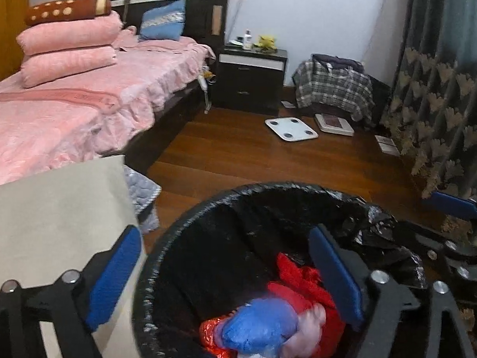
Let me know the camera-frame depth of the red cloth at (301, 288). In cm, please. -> 31.7 cm or so.
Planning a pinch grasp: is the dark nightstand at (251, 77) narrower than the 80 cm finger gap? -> yes
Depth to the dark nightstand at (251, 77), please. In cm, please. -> Estimated at 163.8 cm.
